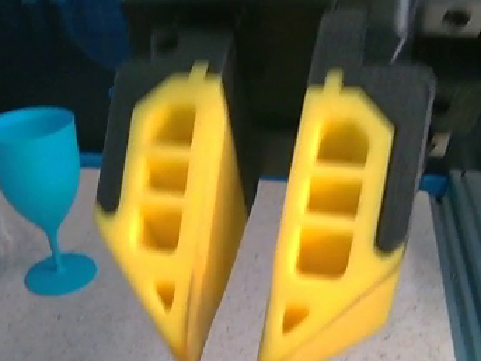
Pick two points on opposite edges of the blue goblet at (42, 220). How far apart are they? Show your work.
Real span ~ 18.4 cm
Edge pixels: (24, 108), (55, 294)
Apparent span = sqrt((55 - 24)**2 + (294 - 108)**2) = 189 px
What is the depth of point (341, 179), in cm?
11.2
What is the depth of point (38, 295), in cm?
54.7
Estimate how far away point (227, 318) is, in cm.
50.7
